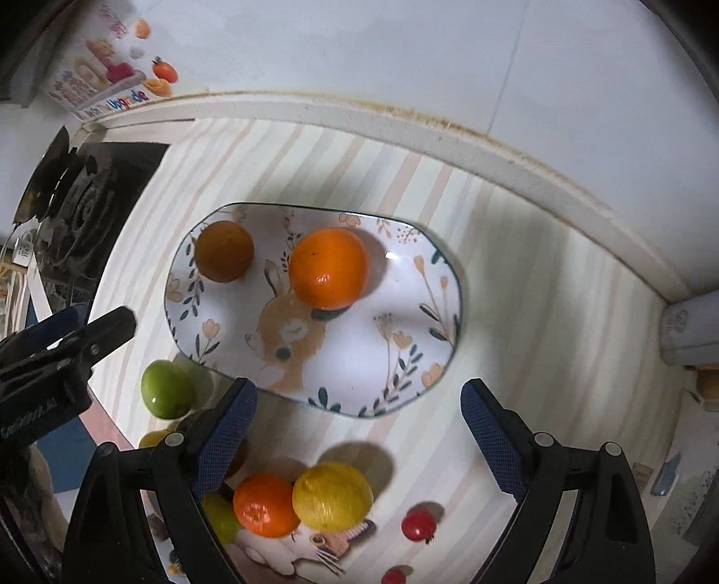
If you put the floral plate near <365, 360> next to the green apple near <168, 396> on a table, which would be longer?
1: the floral plate
2: the green apple
-> 1
Is the width of the bright orange near <328, 262> larger than 3 centimeters?
1: No
2: Yes
-> 2
Imagine someone sliding the green apple over to the bright orange near <328, 262>. Right or left, in the image?
1: left
2: right
-> 2
which direction does the floral plate near <365, 360> need to be dragged to reach the green apple, right or left?
1: left
2: right
-> 1
Should the green apple go down or up in the frame in order to reach the bright orange near <328, 262>?
1: down
2: up
-> 2
